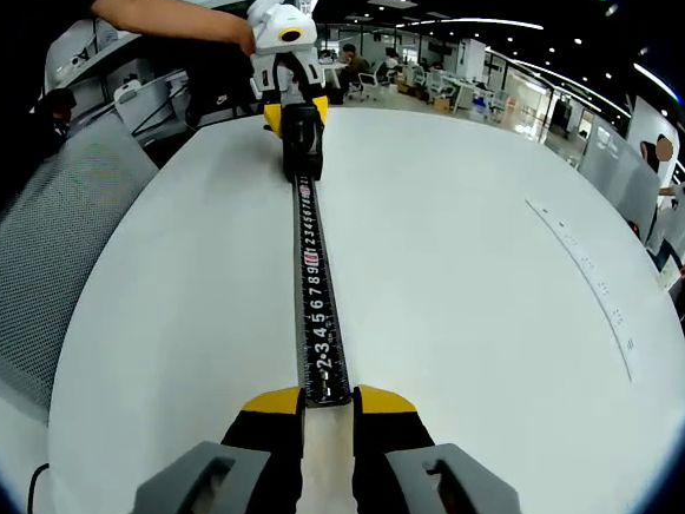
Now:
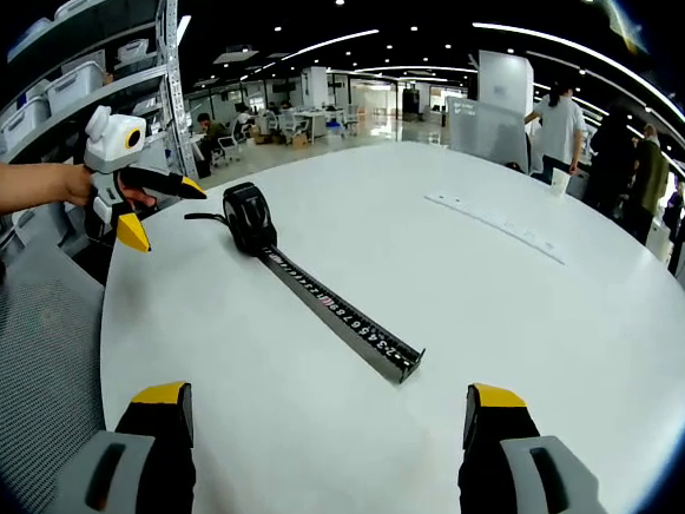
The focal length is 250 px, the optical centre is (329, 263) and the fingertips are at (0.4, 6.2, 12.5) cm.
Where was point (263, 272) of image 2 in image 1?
[285, 201]
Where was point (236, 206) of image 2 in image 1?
[286, 123]
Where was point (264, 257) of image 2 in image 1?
[295, 185]
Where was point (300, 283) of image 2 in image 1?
[303, 226]
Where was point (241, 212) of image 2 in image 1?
[287, 130]
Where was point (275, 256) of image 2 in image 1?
[306, 188]
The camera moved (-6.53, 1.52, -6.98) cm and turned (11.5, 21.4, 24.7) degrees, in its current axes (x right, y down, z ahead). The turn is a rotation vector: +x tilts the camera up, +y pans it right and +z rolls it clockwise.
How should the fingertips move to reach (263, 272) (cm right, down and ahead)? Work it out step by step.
Match in image 1: (285, 201)
Lens distortion: small
With the camera's turn undone = (285, 201) rotated by (-11.5, -21.4, -24.7) degrees = (166, 295)
Disparity in x = 166 - 263 = -97 px
Pixels from centre = 166 - 329 = -163 px
Depth = (focal length * move right - pixels from centre * move ahead) / disparity = (250 * (-6.53) - (-163) * (-6.98)) / (-97) = (-1632.5 - 1137.74) / (-97) = -2770.24 / (-97) = 28.6 cm
Right of the camera ≈ -7.7 cm
Down from the camera ≈ 1.1 cm
Offset = (right, down, depth) - fingertips = (-7.7, 1.1, 28.6) - (0.4, 6.2, 12.5) = (-8.1, -5.1, 16.1) cm
If I closed now, would that point be between the fingertips? no
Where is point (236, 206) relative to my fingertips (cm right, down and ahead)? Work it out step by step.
Match in image 1: (286, 123)
Lens distortion: significant, but it mostly cancels in the depth
With the camera's turn undone = (286, 123) rotated by (-11.5, -21.4, -24.7) degrees = (136, 217)
Disparity in x = 136 - 236 = -100 px
Pixels from centre = 136 - 329 = -193 px
Depth = (focal length * move right - pixels from centre * move ahead) / disparity = (250 * (-6.53) - (-193) * (-6.98)) / (-100) = (-1632.5 - 1347.14) / (-100) = -2979.64 / (-100) = 29.8 cm
Right of the camera ≈ -11.9 cm
Down from the camera ≈ -7.3 cm
Offset = (right, down, depth) - fingertips = (-11.9, -7.3, 29.8) - (0.4, 6.2, 12.5) = (-12.3, -13.5, 17.3) cm
If I closed now, would that point be between the fingertips? no
